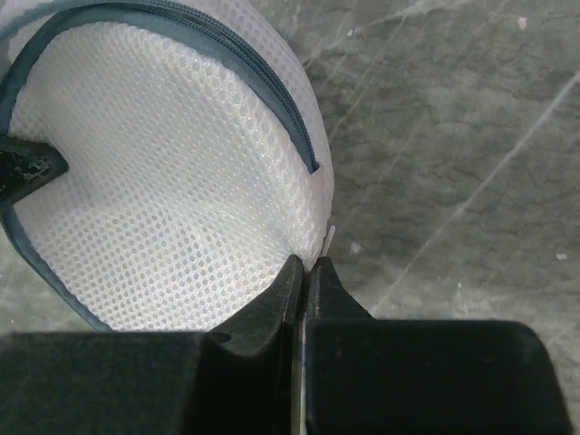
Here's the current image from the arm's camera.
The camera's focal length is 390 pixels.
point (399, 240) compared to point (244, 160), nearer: point (244, 160)
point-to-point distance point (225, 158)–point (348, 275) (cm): 10.0
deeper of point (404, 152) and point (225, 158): point (404, 152)
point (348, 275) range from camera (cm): 21.2
